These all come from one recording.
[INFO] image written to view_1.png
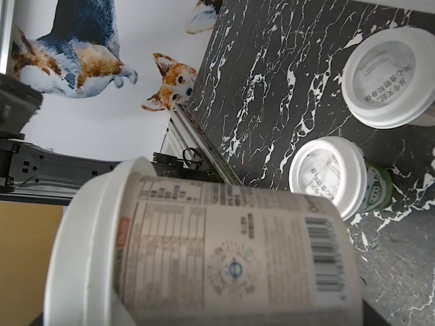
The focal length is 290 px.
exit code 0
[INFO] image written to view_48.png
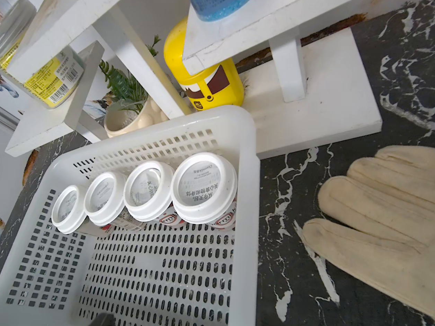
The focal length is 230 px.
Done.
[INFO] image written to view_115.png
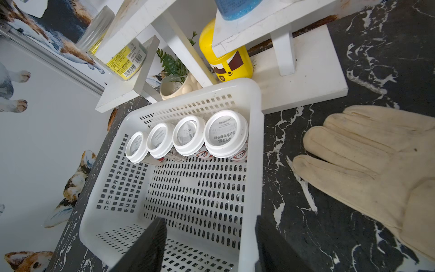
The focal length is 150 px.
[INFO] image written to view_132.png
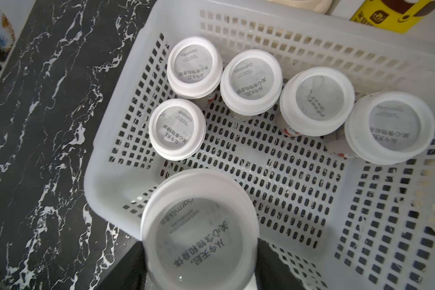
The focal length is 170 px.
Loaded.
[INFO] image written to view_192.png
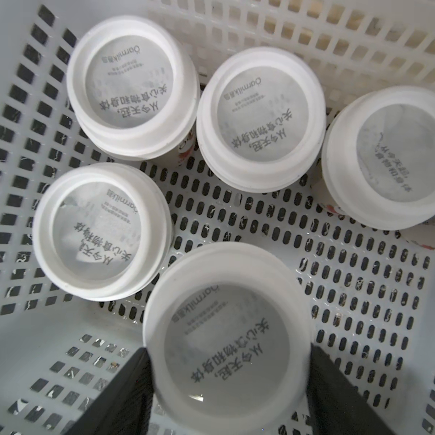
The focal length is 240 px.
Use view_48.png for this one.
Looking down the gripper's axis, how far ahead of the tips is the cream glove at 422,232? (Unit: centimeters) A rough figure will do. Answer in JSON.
{"answer_cm": 10}

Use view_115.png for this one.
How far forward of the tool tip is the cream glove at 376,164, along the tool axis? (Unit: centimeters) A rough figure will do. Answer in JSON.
{"answer_cm": 9}

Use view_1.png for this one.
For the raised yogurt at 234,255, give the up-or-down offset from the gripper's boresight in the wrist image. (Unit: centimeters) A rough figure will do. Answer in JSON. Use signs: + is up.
{"up_cm": 3}

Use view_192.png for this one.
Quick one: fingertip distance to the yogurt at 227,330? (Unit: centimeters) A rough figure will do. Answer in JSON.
{"answer_cm": 2}

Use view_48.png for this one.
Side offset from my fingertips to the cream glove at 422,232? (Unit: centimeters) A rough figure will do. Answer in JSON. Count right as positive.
{"right_cm": 19}

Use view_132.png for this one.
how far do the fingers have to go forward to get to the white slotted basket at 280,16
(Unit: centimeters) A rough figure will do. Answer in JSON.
{"answer_cm": 16}

